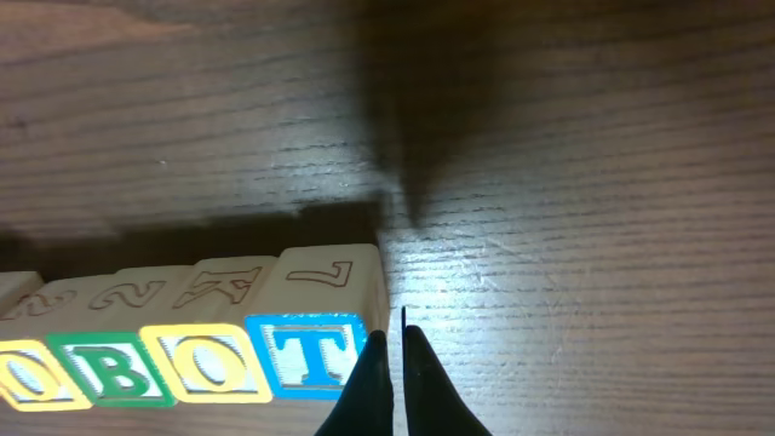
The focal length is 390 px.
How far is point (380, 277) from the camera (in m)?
0.115
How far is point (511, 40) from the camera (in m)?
0.087
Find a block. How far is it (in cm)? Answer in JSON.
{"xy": [319, 307], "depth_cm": 9.2}
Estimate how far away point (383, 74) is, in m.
0.094
